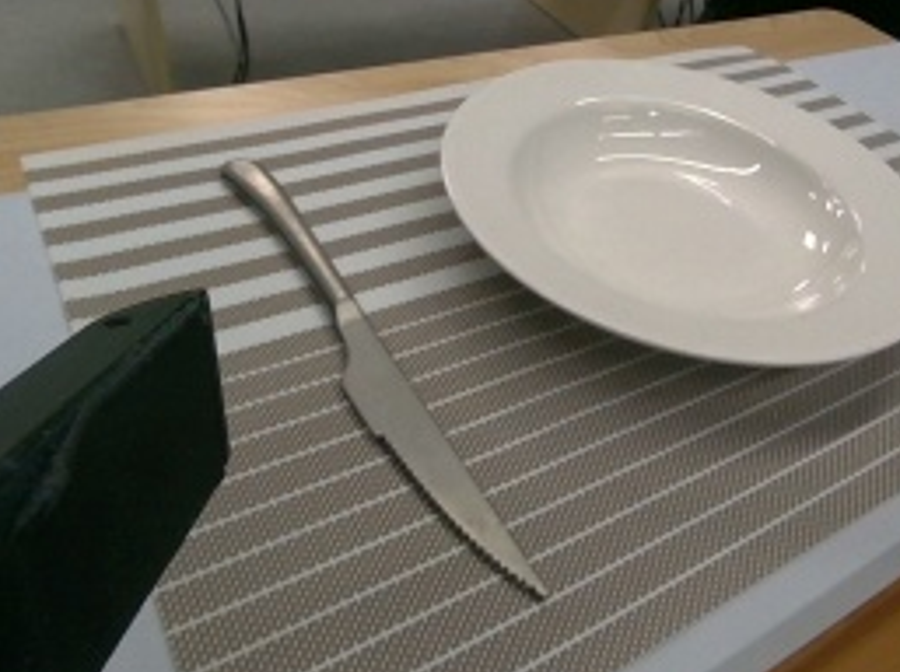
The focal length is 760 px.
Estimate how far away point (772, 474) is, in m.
0.259
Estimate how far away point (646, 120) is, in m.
0.384
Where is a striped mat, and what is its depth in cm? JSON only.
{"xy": [614, 498], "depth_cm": 24.2}
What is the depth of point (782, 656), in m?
0.213
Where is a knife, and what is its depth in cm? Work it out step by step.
Position in the image: (376, 362)
Endpoints: (351, 403), (398, 372)
Size in the image = sqrt((398 - 351)^2 + (403 - 372)^2) = 56 px
True size: about 1.9 cm
Depth = focal length * true size / size in the image = 760 * 1.9 / 56 = 25.8 cm
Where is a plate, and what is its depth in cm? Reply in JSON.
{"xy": [691, 208], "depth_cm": 36.0}
